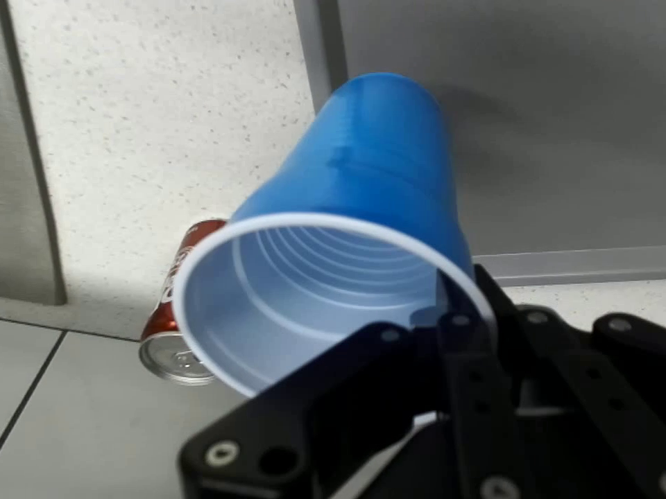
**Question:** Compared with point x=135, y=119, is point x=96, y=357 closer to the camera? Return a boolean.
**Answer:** false

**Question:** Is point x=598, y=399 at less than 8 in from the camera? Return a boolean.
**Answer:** true

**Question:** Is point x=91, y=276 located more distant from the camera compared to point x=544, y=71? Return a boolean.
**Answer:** true

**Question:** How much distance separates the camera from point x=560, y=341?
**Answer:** 4.3 in

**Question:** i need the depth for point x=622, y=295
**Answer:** 15.4 in

